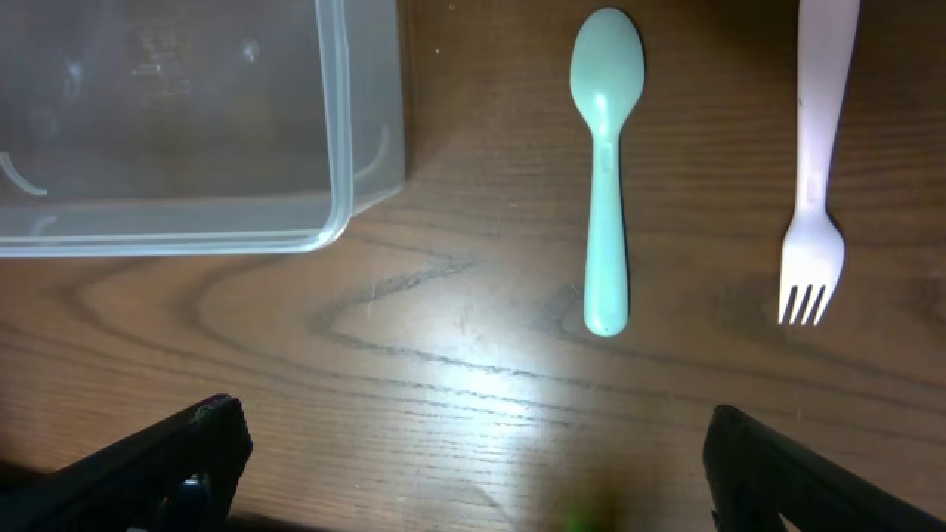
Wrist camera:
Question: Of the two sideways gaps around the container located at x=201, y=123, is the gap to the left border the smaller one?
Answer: yes

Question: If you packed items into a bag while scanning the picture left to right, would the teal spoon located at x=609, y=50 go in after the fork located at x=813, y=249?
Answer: no

